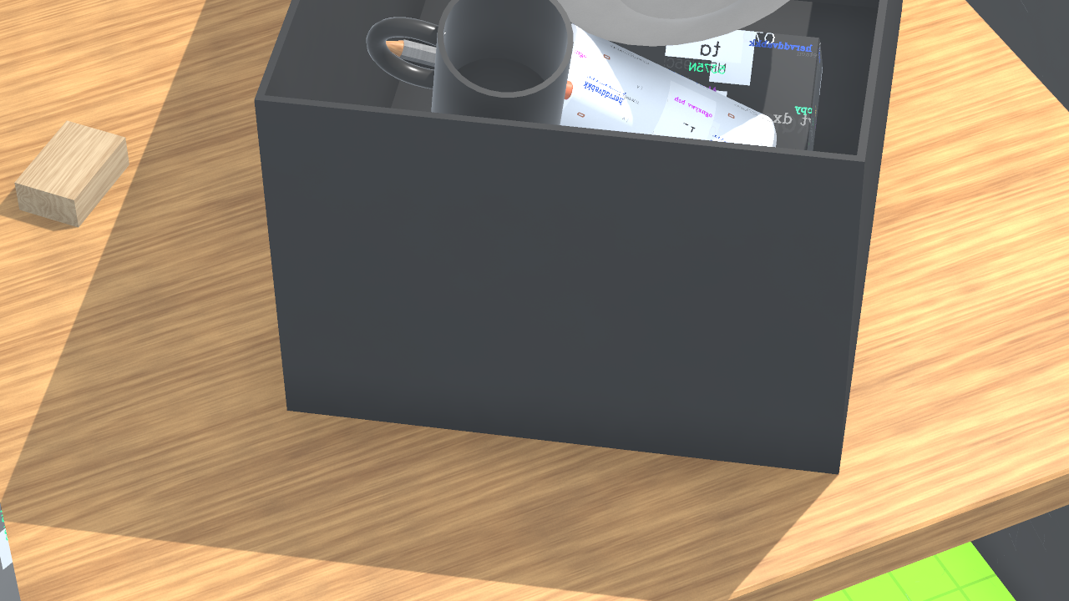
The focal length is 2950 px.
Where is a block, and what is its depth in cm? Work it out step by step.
Position in the image: (72, 174)
Edge pixels: (38, 214), (105, 132)
Size in pixels = √((105 − 38)² + (214 − 132)²) = 106 px
True size ≈ 6.5 cm
Depth = focal length × true size / size in pixels = 2950 × 6.5 / 106 = 180.9 cm
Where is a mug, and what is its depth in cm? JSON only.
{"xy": [488, 58], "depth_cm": 154.0}
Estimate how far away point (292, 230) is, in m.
1.507
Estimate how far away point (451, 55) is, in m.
1.512
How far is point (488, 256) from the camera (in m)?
1.495
